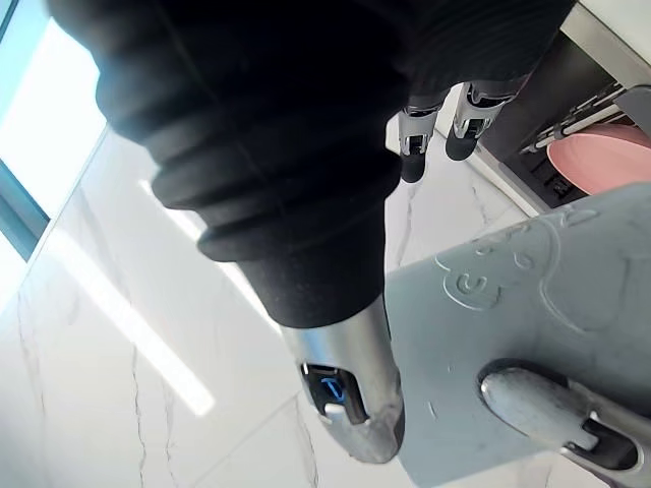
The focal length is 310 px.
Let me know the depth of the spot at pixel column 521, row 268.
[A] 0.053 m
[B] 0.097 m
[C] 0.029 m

B

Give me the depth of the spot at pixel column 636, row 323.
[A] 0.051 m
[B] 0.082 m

B

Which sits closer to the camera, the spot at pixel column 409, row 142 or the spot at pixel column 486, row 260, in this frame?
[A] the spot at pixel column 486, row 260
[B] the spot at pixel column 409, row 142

A

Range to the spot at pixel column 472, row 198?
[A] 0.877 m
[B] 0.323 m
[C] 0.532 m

C

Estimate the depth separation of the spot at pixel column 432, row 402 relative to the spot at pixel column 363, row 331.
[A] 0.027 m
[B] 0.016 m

A

